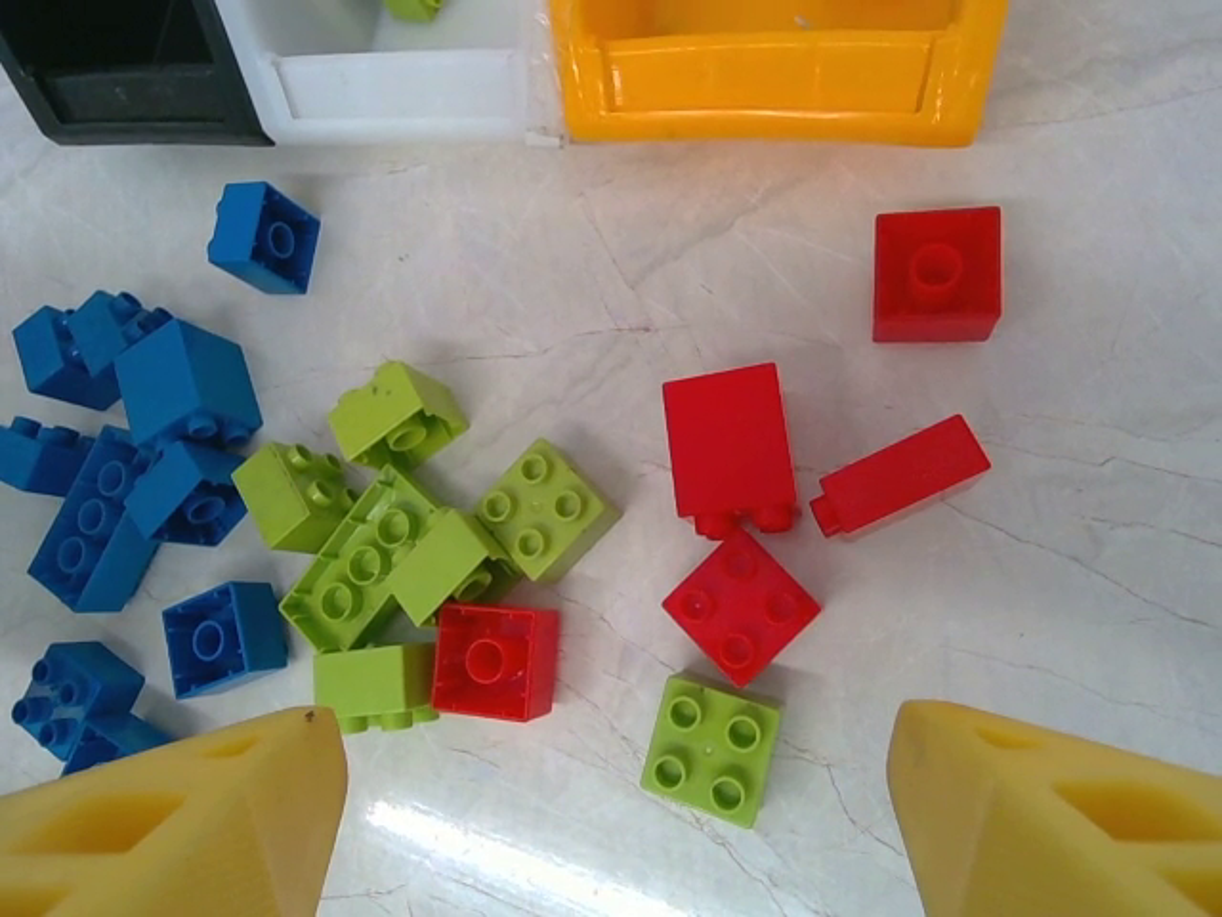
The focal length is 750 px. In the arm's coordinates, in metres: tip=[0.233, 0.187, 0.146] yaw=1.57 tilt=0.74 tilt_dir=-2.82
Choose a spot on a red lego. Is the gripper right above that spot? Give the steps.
Red lego: at (739, 604)
Where the gripper would land: (736, 687)
Gap right in the image ≈ 0.002 m
Gap up in the image ≈ 0.022 m
Image right, in the arm's axes = (cos(yaw), sin(yaw)) = (cos(1.57), sin(1.57)) = (0.001, 1.000)
Image up, in the arm's axes = (-sin(yaw), cos(yaw)) = (-1.000, 0.001)
Move = gap right · image right + gap up · image up = 0.002 · (0.001, 1.000) + 0.022 · (-1.000, 0.001) = (-0.022, 0.002) m
New position = tip + move = (0.233, 0.187) + (-0.022, 0.002) = (0.211, 0.189) m
Length of the move = √((-0.022)² + 0.002²) = 0.022 m
Lined up (within 0.02 m)? 0.022 ≥ 0.02, so no
